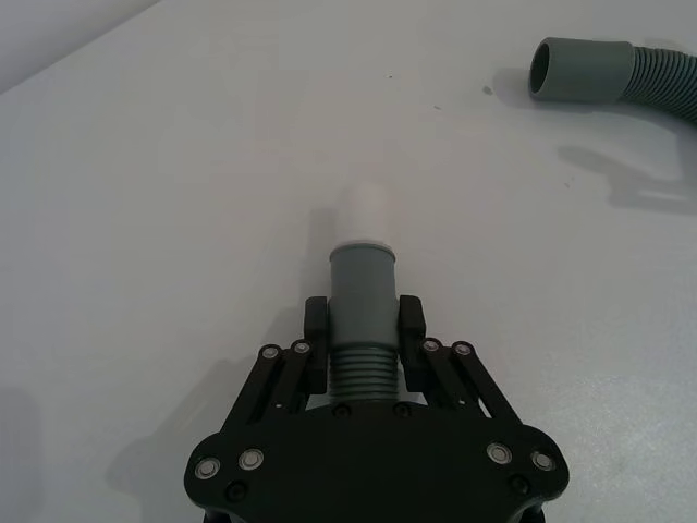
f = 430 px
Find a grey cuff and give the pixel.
x=361, y=288
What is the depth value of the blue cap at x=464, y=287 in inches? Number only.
not in the image
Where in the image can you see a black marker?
not in this picture
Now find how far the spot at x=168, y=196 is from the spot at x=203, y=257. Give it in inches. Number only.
1.3
